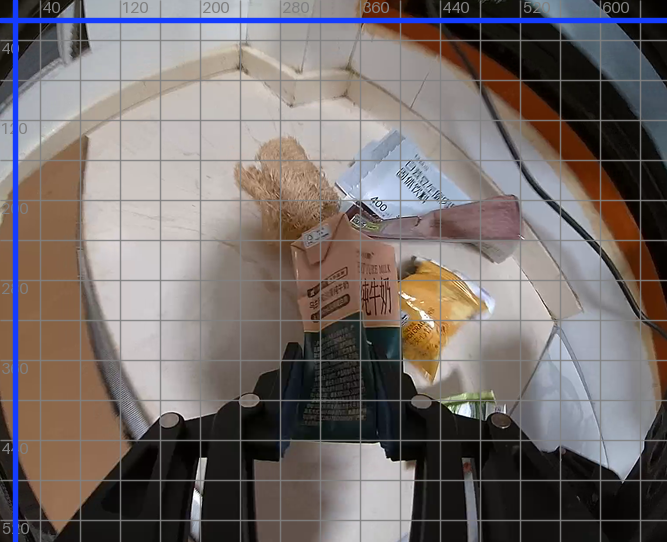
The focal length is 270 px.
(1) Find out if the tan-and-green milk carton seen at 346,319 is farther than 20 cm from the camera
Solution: no
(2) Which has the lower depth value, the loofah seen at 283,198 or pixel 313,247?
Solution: pixel 313,247
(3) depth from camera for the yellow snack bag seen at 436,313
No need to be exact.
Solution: 14 cm
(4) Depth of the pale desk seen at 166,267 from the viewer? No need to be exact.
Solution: 16 cm
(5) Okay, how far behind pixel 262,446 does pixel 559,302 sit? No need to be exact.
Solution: 14 cm
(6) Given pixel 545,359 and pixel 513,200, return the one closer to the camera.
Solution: pixel 513,200
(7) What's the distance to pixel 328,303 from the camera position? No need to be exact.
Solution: 11 cm
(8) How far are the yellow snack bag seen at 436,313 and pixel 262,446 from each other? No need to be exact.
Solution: 11 cm
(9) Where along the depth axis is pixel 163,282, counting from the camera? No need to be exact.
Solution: 15 cm
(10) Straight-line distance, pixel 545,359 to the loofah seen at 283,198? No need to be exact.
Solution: 28 cm
